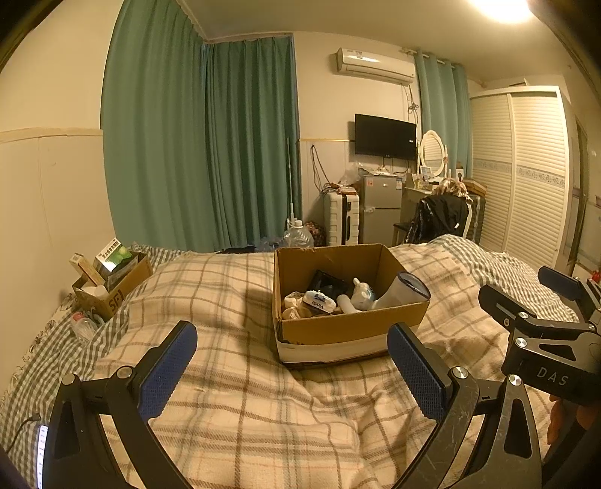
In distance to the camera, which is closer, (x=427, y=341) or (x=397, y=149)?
(x=427, y=341)

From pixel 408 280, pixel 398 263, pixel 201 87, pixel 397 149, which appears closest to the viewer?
pixel 408 280

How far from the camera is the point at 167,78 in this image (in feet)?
3.388

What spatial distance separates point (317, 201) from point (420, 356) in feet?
7.771

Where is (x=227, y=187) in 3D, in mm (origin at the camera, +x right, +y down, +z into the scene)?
(-663, -727, 2263)

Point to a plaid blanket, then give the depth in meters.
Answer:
(233, 406), 0.204 meters

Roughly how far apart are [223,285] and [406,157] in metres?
2.466

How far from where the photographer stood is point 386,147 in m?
2.078

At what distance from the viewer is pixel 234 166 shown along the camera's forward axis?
2.181 metres

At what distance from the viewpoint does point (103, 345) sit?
0.316 metres

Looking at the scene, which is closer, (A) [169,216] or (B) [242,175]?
(A) [169,216]

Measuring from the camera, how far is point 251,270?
1.640 ft

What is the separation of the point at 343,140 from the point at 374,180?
57.6cm

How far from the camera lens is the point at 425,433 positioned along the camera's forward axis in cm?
15.9

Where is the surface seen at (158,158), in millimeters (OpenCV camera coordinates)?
(-797, -596, 1128)

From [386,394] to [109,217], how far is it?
98.9 centimetres

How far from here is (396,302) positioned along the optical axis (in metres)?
0.303

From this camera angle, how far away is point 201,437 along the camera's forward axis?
0.151 m
